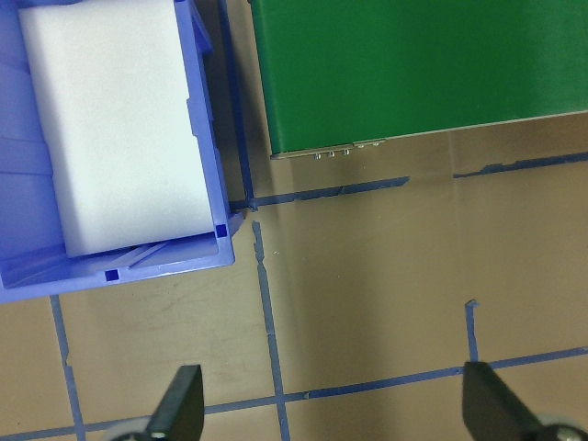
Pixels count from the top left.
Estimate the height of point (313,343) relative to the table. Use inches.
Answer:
0.0 inches
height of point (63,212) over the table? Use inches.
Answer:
1.5 inches
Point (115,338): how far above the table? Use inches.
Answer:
0.0 inches
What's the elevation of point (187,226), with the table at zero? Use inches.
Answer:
1.4 inches
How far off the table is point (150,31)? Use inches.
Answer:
1.3 inches
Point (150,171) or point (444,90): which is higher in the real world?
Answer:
point (444,90)
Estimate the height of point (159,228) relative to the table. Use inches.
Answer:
1.4 inches
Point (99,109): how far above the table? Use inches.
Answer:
1.4 inches
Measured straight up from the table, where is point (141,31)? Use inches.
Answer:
1.3 inches
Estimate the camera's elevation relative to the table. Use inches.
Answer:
19.3 inches
